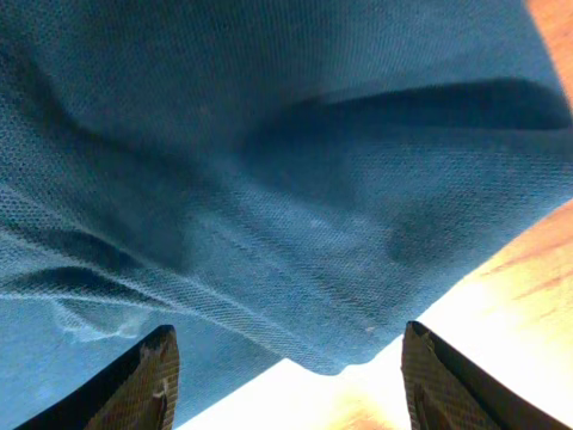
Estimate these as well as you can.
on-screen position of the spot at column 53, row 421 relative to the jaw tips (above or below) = below
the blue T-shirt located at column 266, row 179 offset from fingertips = 0.7 cm left, 2.8 cm up, 4.8 cm forward
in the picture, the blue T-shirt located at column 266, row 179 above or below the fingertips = above
